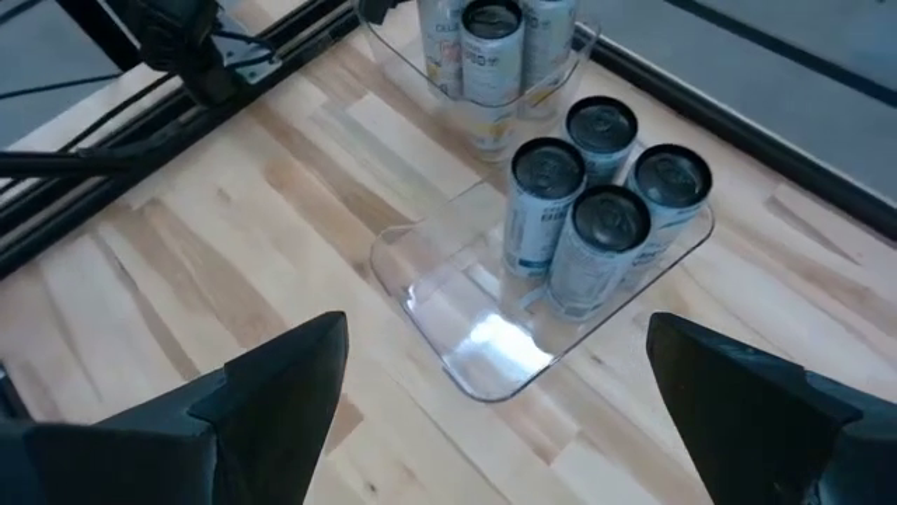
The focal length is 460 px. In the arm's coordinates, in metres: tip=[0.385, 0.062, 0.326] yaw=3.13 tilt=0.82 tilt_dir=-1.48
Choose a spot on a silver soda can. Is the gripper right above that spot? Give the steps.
Silver soda can: pixel (547, 188)
Where the gripper would land: (509, 440)
Gap right in the picture ≈ 0.036 m
Gap up in the picture ≈ 0.157 m
Picture right, in the arm's axes = (cos(yaw), sin(yaw)) = (cos(3.13), sin(3.13)) = (-1.000, 0.012)
Picture up, in the arm's axes = (-sin(yaw), cos(yaw)) = (-0.012, -1.000)
Move = gap right · picture right + gap up · picture up = 0.036 · (-1.000, 0.012) + 0.157 · (-0.012, -1.000) = (-0.038, -0.157) m
Target = tip + move = (0.385, 0.062) + (-0.038, -0.157) = (0.347, -0.095) m
Distance to move = √((-0.038)² + (-0.157)²) = 0.162 m
Lined up (within 0.02 m)? 0.162 ≥ 0.02, so no
